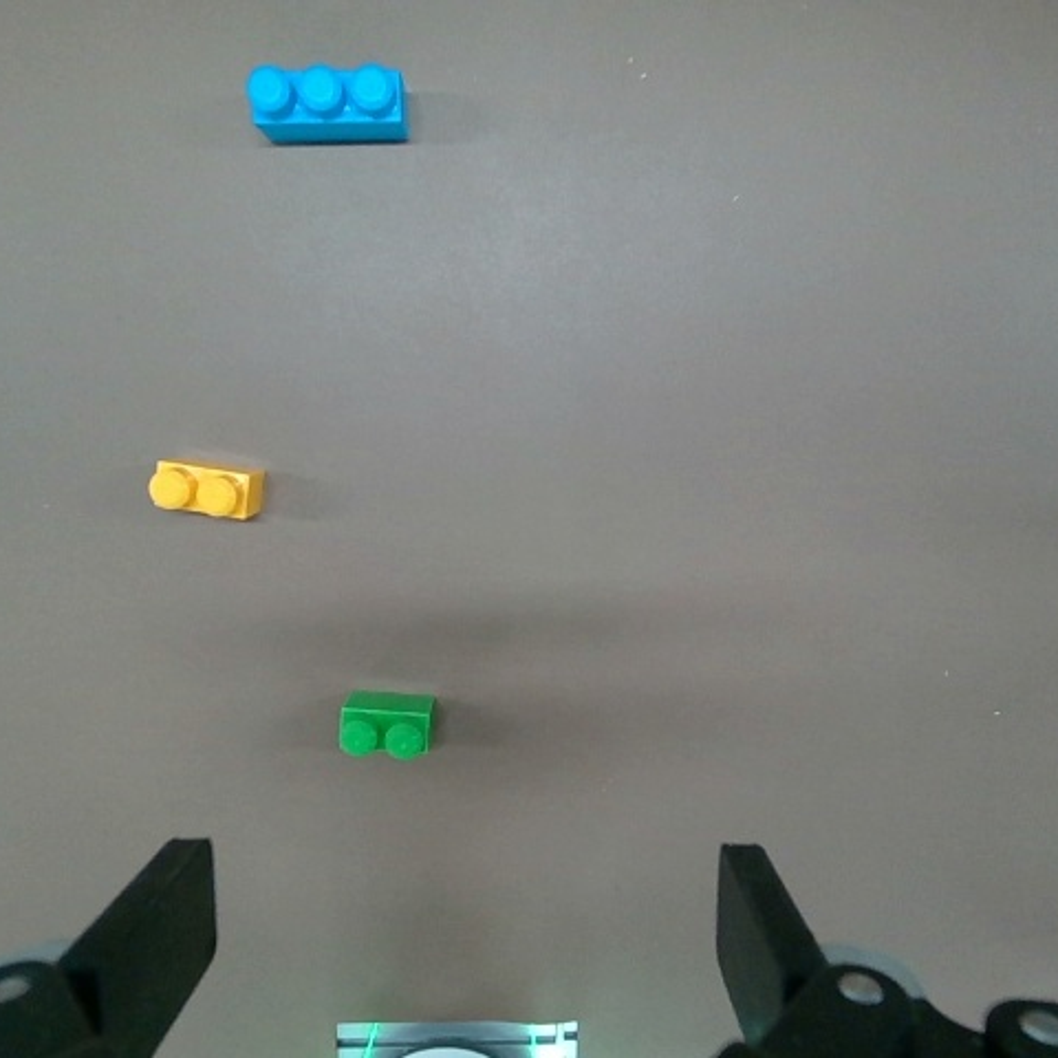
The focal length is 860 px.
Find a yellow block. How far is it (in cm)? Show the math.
Location: (212, 490)
Opposite edges: (150, 482), (264, 497)
Size in the image = √((264 − 150)² + (497 − 482)²) = 115 px
True size ≈ 7.4 cm
Distance from the camera = focal length × true size / size in the image = 860 × 7.4 / 115 = 55.3 cm
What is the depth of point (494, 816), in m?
0.662
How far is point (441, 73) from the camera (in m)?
0.570
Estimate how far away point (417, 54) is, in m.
0.567
